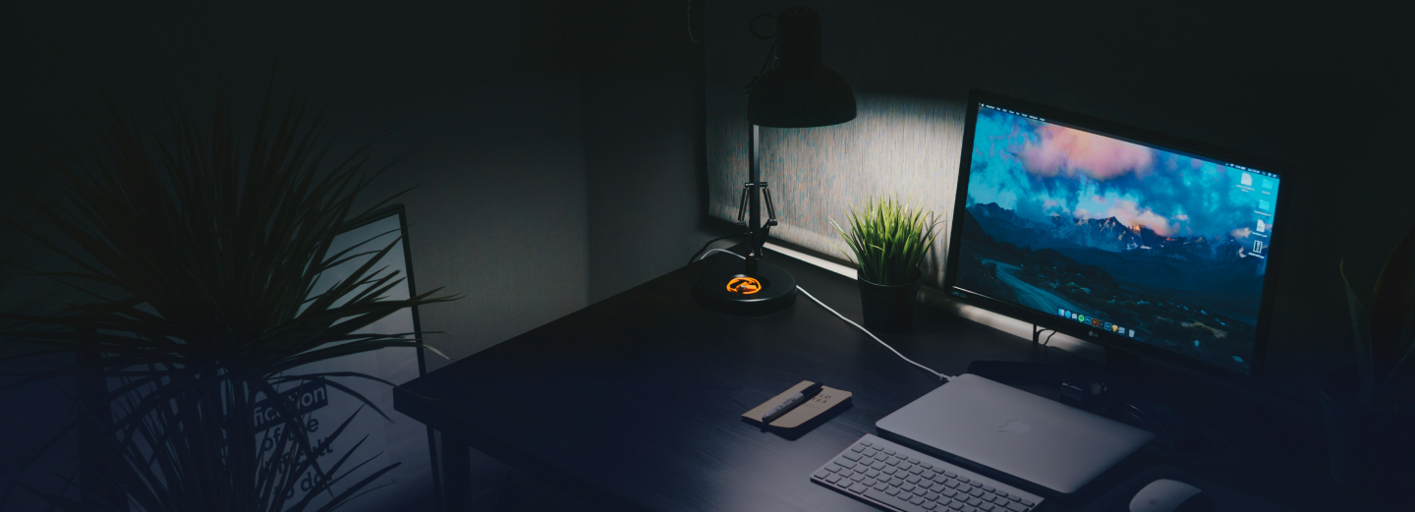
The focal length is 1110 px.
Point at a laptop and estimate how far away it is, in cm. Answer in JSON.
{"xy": [1013, 433], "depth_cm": 150.2}
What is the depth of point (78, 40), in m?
1.746
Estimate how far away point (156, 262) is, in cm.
157.9
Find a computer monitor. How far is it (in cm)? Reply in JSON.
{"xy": [1115, 235], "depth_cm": 153.1}
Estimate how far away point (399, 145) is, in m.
2.217
